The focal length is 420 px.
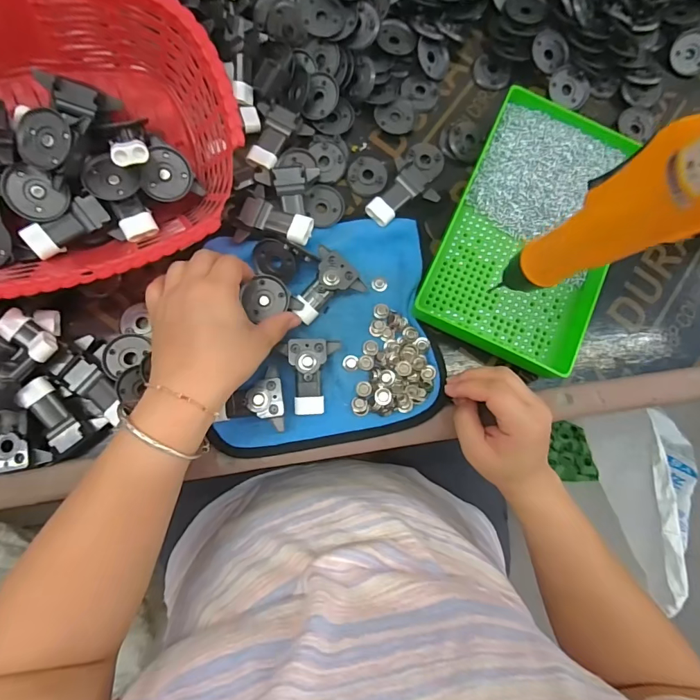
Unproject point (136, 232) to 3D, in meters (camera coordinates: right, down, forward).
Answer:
(-0.173, -0.095, 0.336)

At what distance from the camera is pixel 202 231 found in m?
0.326

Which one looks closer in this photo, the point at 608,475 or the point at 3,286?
the point at 3,286

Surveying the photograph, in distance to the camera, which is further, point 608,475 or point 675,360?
point 608,475

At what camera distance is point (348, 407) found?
37.0 centimetres

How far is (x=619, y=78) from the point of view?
43.9 centimetres

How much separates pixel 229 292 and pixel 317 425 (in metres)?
0.139

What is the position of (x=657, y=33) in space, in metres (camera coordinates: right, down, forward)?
(0.334, -0.344, 0.452)

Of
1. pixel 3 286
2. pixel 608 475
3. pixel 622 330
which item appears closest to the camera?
pixel 3 286

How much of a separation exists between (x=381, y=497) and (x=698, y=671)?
26.8 centimetres

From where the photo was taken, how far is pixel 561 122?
1.323 ft

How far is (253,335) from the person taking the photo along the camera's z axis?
30.2 centimetres

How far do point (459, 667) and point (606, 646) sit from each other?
0.184 m

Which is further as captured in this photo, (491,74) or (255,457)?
(491,74)

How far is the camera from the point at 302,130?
405mm

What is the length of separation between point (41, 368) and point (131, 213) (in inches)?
5.80

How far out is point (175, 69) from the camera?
34.2 cm

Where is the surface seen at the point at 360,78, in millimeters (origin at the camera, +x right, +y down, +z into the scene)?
(10, -264, 406)

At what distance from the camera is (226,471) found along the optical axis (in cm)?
35.5

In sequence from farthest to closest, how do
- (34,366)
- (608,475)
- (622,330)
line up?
1. (608,475)
2. (622,330)
3. (34,366)

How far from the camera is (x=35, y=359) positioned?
1.063ft

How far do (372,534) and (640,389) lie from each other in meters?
0.287

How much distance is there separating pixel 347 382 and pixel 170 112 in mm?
282
